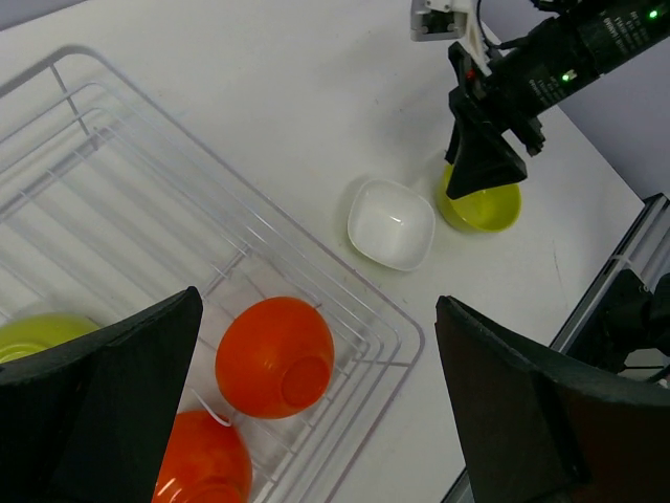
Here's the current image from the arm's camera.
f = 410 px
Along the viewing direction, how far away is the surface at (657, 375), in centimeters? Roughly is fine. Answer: 53
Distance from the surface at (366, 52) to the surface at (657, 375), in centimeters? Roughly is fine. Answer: 59
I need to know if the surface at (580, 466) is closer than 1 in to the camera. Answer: no
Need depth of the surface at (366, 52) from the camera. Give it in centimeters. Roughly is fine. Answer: 59
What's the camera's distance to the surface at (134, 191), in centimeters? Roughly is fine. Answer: 44
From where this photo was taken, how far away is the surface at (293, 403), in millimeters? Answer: 333
